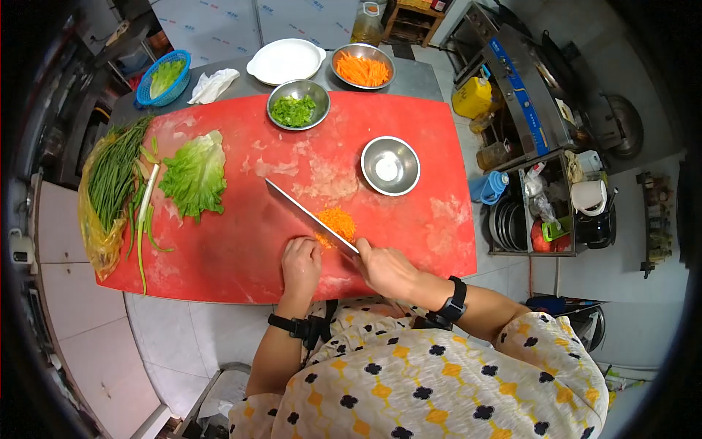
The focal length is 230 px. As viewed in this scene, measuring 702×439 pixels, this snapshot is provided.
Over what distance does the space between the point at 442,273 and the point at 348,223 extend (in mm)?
266

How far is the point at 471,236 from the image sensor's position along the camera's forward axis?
0.53 meters

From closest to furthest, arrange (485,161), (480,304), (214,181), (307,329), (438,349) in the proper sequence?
(438,349) → (480,304) → (307,329) → (214,181) → (485,161)

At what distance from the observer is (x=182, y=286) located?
40.3cm

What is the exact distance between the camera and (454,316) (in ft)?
0.97

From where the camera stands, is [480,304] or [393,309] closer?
[480,304]

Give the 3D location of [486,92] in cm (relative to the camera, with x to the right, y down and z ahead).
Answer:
(94.8, -83.9, 120.5)

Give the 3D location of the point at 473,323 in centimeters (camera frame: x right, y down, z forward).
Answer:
(18.8, 17.1, 28.0)

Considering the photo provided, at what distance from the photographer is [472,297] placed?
0.964 feet

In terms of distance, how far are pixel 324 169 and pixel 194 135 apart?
35.8 cm

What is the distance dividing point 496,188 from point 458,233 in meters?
0.90

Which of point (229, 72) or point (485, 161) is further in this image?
point (485, 161)

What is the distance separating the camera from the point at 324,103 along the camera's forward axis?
47.7 cm

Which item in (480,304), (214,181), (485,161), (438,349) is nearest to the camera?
(438,349)

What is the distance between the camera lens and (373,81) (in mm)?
532

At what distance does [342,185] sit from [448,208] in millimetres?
273

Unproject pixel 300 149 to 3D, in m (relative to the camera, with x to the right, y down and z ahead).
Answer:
(-0.117, -0.142, 0.492)

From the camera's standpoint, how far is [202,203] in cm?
41.3

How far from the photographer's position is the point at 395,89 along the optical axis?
0.59 m

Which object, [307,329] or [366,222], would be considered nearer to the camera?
[307,329]

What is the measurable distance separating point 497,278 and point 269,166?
1.73 meters

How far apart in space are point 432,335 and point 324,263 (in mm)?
288

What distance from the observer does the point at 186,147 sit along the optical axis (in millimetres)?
408
